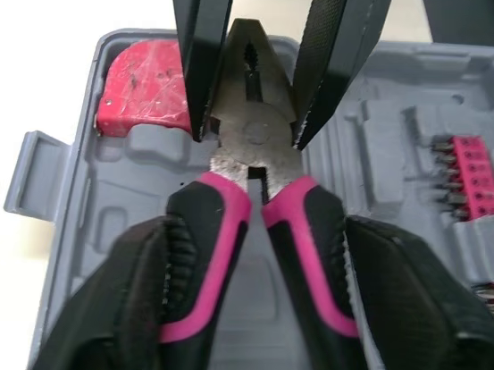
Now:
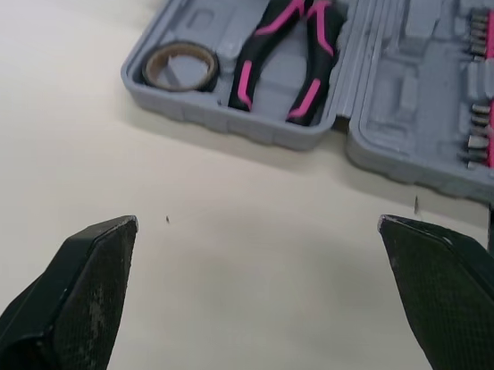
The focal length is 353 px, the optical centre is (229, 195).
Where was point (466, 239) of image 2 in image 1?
on the gripper
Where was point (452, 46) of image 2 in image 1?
[425, 190]
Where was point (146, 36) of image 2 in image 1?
[43, 315]
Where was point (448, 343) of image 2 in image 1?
on the gripper
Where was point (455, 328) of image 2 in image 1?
on the gripper
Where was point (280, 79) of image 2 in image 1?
[242, 307]
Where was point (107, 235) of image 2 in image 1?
on the gripper
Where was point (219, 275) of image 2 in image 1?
out of view
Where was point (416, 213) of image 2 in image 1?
out of view
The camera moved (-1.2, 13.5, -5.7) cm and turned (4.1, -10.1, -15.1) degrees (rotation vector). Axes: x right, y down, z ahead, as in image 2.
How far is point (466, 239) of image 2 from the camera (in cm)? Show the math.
In image 1: it moves with the camera, so can't triangulate
Depth by eye ≈ 7.3 cm
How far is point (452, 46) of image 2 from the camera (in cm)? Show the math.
In image 1: (425, 190)
Lens distortion: small
Without the rotation = (425, 190) rotated by (-4.1, 10.1, 15.1) degrees = (507, 283)
Shift in y = 283 − 46 = 237 px
Pixels from centre = 283 − 195 = 88 px
Depth = (focal length × move down − pixels from centre × move ahead) / shift = (353 × 13.5 − 88 × (-5.7)) / 237 = (4765.5 − (-501.6)) / 237 = 5267.1 / 237 = 22.2 cm
